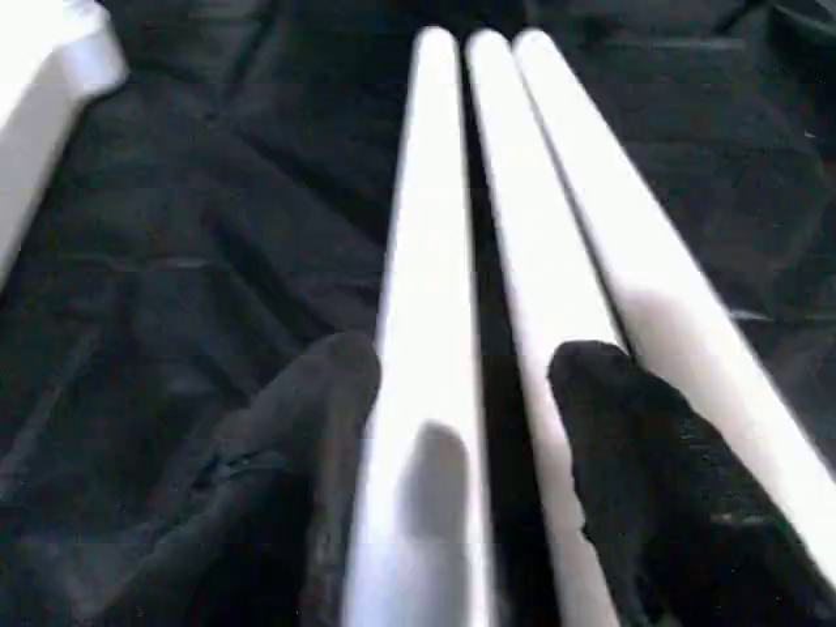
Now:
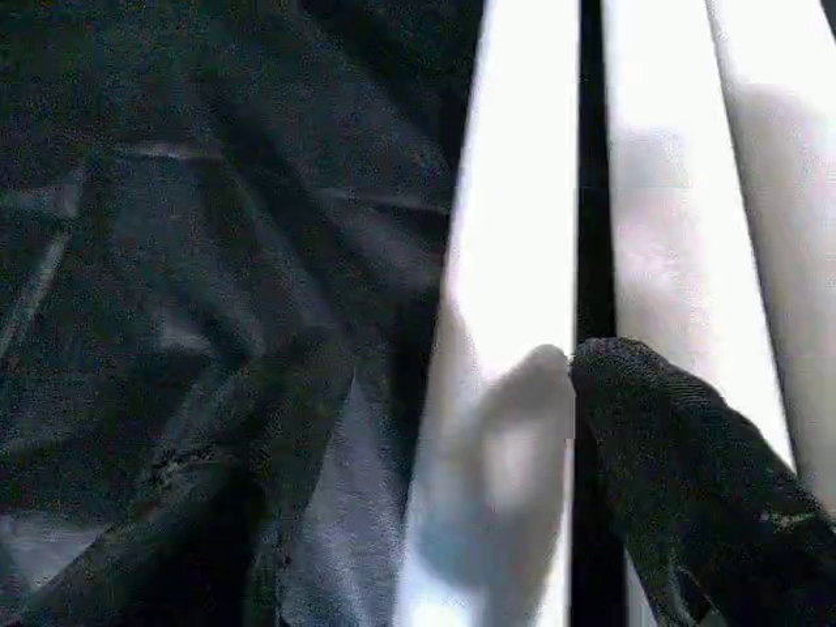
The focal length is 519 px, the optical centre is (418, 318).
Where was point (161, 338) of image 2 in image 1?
[174, 389]
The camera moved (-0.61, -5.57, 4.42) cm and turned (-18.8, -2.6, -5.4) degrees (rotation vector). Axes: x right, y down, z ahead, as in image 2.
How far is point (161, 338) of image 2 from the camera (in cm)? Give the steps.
Same point in image 1: (174, 389)
Lens distortion: small
Without the rotation = (174, 389) rotated by (18.8, 2.6, 5.4) degrees = (201, 195)
Disparity in y = 195 - 338 = -143 px
Pixels from centre = 195 - 318 = -123 px
Depth = (focal length * move down - pixels from centre * move ahead) / disparity = (519 * (-5.57) - (-123) * 4.42) / (-143) = (-2890.83 - (-543.66)) / (-143) = -2347.17 / (-143) = 16.4 cm
